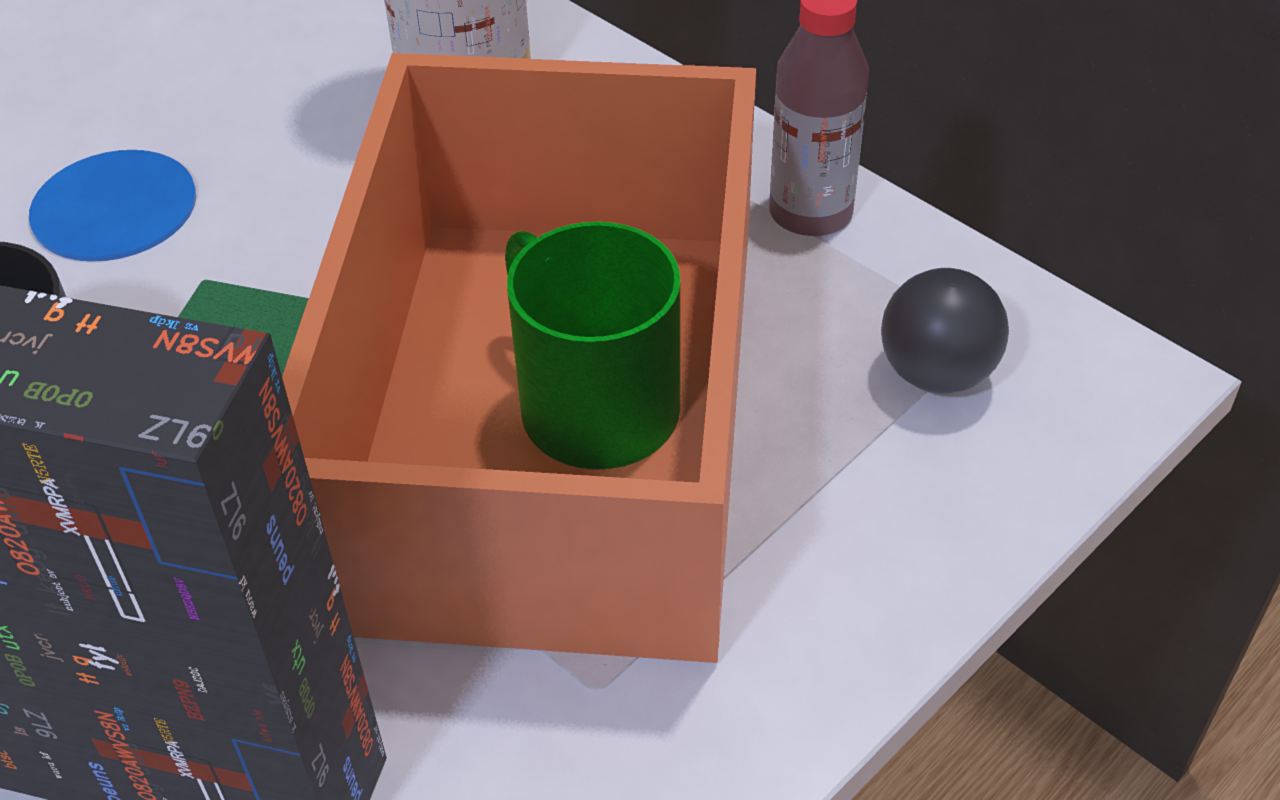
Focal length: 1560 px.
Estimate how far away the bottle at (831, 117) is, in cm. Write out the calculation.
True size ≈ 5.0 cm
Opposite edges: (774, 113), (863, 120)
Size in the image = √((863 − 774)² + (120 − 113)²) = 89 px
Depth = focal length × true size ÷ size in the image = 1560 × 5.0 ÷ 89 = 87.6 cm
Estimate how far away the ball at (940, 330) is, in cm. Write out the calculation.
True size ≈ 6.5 cm
Opposite edges: (881, 330), (1008, 330)
Size in the image = 1008 − 881 = 127 px
Depth = focal length × true size ÷ size in the image = 1560 × 6.5 ÷ 127 = 79.8 cm
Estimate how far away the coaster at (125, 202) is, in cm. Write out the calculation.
True size ≈ 10.0 cm
Opposite edges: (30, 226), (194, 185)
Size in the image = √((194 − 30)² + (226 − 185)²) = 169 px
Depth = focal length × true size ÷ size in the image = 1560 × 10.0 ÷ 169 = 92.3 cm
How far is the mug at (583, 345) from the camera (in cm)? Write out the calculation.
True size ≈ 8.2 cm
Opposite edges: (514, 351), (679, 339)
Size in the image = √((679 − 514)² + (351 − 339)²) = 165 px
Depth = focal length × true size ÷ size in the image = 1560 × 8.2 ÷ 165 = 77.5 cm
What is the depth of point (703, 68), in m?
0.84
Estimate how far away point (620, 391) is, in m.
0.77
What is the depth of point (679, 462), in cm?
81.1
